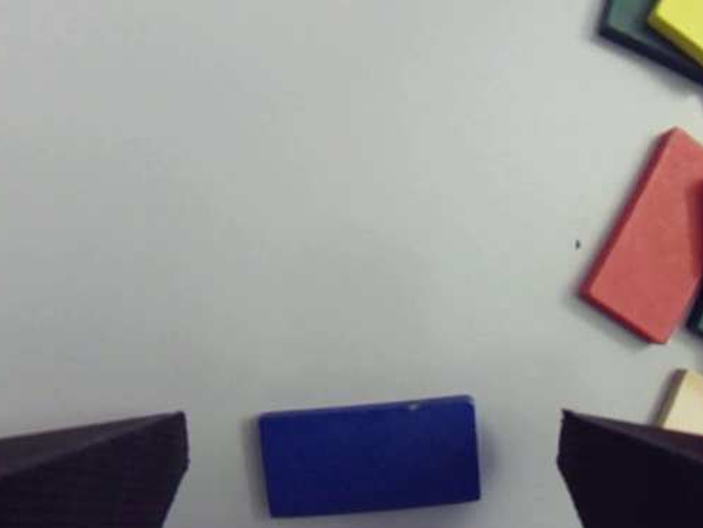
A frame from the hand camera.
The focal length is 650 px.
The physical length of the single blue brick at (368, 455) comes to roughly 4.2 cm.
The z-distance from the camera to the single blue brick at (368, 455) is 12.3 cm.
